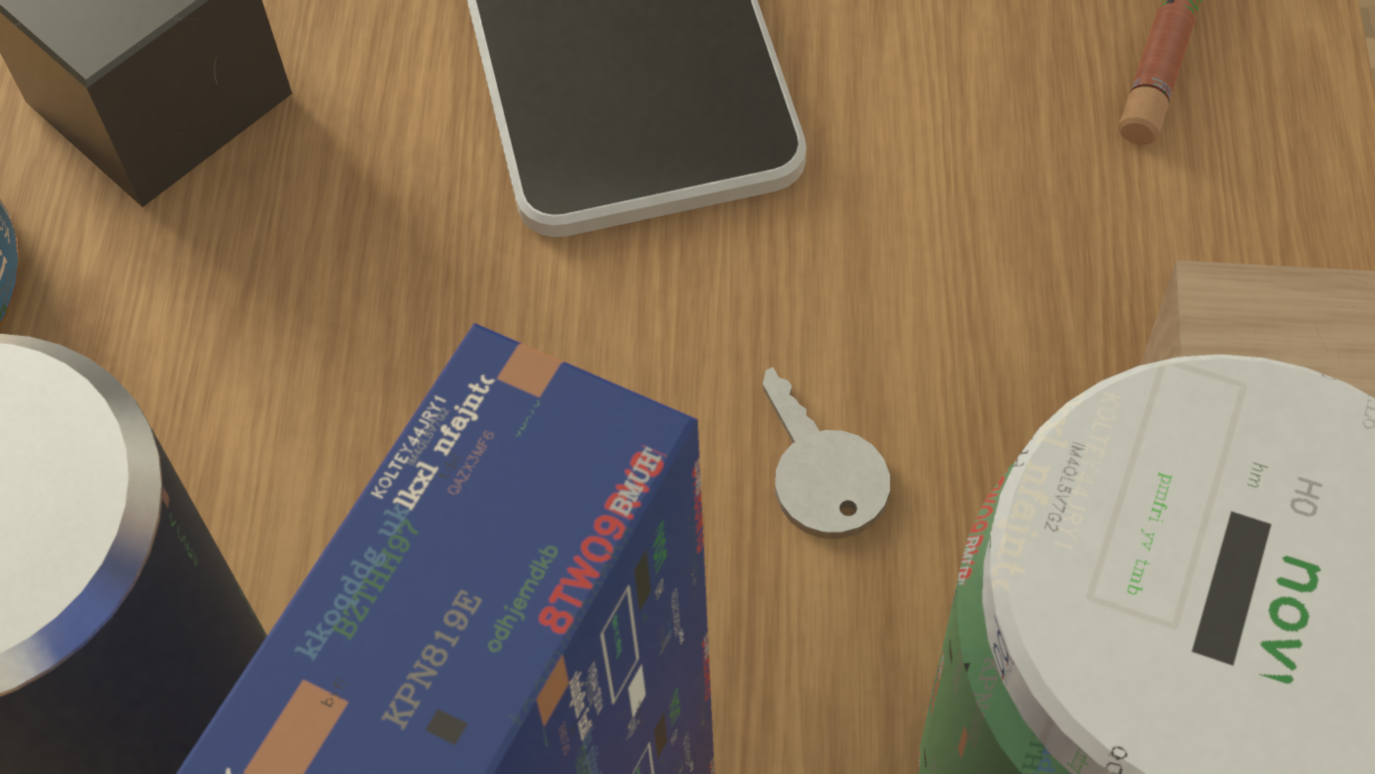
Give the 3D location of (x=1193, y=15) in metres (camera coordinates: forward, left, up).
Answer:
(0.486, -0.128, 0.094)

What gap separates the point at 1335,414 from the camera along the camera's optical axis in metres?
0.310

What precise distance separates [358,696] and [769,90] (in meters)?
0.278

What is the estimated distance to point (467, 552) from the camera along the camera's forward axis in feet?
0.780

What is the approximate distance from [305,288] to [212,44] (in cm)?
6.2

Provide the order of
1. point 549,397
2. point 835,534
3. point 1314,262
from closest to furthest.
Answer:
1. point 549,397
2. point 835,534
3. point 1314,262

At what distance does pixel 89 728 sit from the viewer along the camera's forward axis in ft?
1.005

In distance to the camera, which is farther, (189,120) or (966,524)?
(189,120)

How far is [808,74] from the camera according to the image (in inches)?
19.27

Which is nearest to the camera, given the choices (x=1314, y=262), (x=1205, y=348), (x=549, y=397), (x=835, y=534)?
(x=549, y=397)

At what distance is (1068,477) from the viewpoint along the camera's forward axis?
0.306 meters

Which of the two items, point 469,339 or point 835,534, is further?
point 835,534

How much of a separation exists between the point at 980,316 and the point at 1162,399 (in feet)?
0.460

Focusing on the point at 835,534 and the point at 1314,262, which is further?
the point at 1314,262

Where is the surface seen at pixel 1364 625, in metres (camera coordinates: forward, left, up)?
(0.292, -0.103, -0.036)

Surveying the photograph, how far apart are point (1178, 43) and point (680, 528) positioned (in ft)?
0.890

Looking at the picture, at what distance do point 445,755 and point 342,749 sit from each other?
0.012 meters

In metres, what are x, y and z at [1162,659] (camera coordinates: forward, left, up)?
(0.290, -0.072, -0.041)

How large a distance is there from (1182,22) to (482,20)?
17.8cm

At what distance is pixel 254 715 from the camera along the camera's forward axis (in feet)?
0.747

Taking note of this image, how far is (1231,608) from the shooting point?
11.57 inches

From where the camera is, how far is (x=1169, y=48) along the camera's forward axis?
478 millimetres

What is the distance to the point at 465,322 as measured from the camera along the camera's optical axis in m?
0.455
